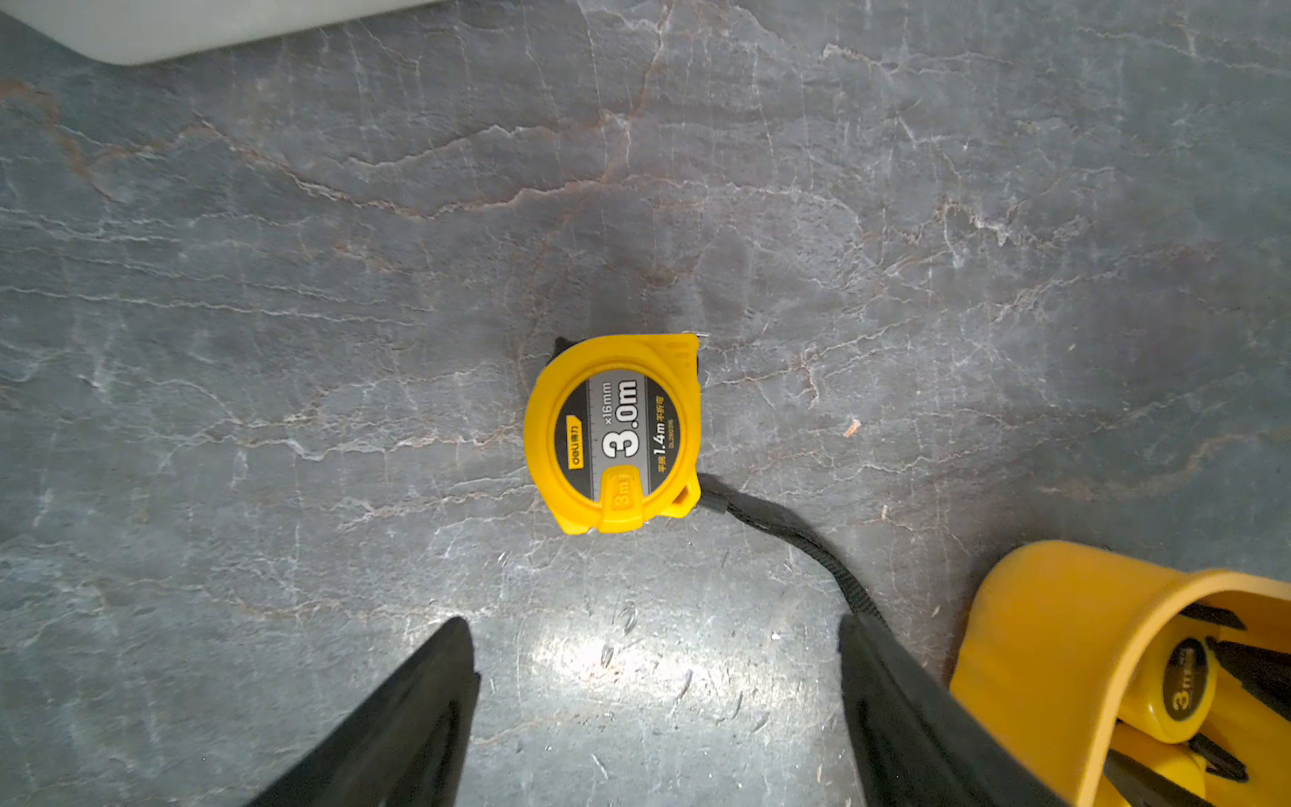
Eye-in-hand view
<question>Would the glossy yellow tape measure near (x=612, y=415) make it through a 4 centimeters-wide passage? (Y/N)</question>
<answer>N.</answer>
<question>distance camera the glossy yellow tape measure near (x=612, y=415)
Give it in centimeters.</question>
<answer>Roughly 14 centimeters.</answer>
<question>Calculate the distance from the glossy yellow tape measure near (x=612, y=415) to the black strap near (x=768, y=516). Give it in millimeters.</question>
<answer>Roughly 87 millimeters.</answer>
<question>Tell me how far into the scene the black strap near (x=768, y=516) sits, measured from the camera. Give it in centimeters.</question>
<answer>Roughly 19 centimeters.</answer>
